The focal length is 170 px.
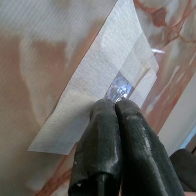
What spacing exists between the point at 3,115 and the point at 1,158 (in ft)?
0.08

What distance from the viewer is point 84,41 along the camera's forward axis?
81mm

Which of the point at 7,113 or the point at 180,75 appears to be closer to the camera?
the point at 7,113

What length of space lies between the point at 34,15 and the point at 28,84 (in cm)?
2.7

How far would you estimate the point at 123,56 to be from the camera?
0.360 feet

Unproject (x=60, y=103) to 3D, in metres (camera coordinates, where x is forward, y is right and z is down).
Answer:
(0.087, -0.020, 0.003)

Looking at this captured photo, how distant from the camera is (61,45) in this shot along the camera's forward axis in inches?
2.90

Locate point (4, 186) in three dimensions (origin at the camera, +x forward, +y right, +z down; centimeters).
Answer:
(8.4, -4.8, 4.5)

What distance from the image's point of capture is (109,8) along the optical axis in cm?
8.3

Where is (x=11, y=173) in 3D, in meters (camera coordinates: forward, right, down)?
(0.084, -0.045, 0.039)

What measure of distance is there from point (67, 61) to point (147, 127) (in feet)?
0.16

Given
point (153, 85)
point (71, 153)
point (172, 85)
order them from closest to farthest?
point (71, 153)
point (153, 85)
point (172, 85)

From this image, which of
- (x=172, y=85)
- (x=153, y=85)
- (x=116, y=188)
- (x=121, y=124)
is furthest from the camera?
(x=172, y=85)

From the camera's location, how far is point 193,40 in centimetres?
20.6

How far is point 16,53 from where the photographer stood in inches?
2.43

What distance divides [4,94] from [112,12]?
67mm

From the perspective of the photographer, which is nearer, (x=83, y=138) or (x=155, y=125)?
(x=83, y=138)

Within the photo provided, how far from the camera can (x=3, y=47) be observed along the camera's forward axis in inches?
2.28

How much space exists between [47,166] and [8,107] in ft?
0.17

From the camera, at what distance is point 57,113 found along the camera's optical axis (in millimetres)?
88

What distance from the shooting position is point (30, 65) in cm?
6.7

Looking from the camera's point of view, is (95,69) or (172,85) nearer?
(95,69)
